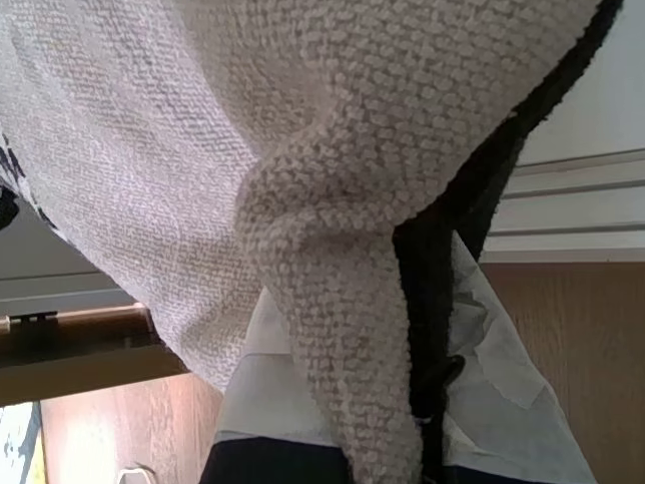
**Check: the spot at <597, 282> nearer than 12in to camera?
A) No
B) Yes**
A

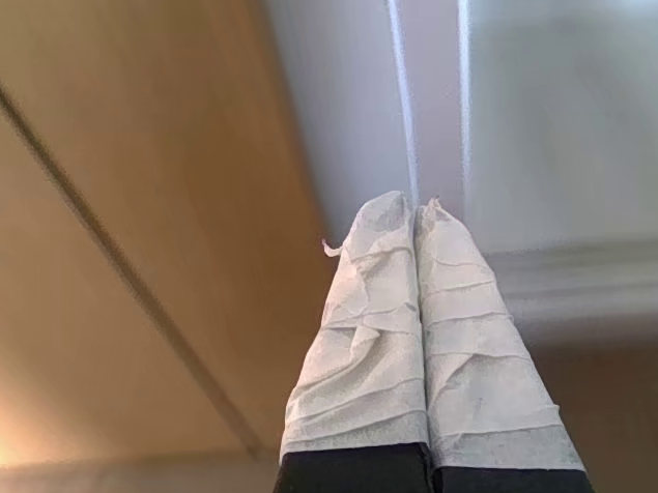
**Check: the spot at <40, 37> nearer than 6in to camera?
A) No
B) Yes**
A

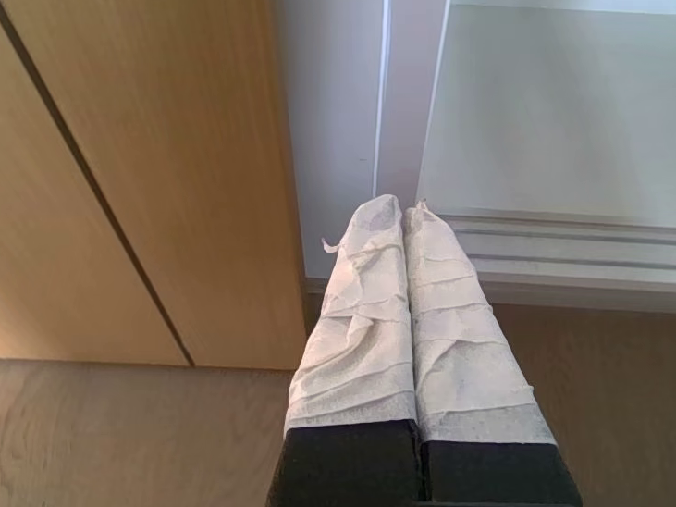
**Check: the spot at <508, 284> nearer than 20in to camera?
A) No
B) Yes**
A

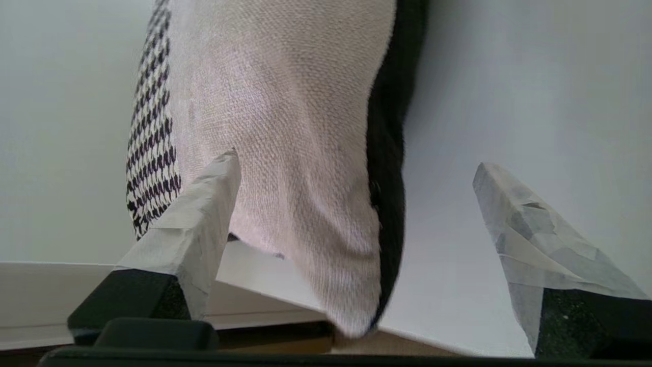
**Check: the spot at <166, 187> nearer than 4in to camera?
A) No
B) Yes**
A

